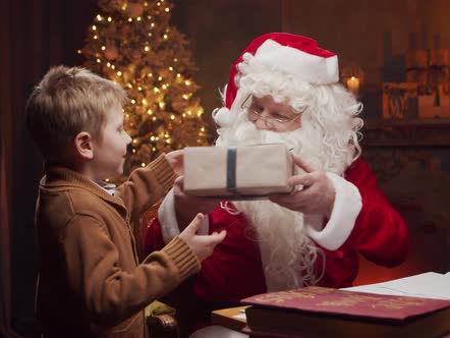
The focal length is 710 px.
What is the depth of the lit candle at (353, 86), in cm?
503.5
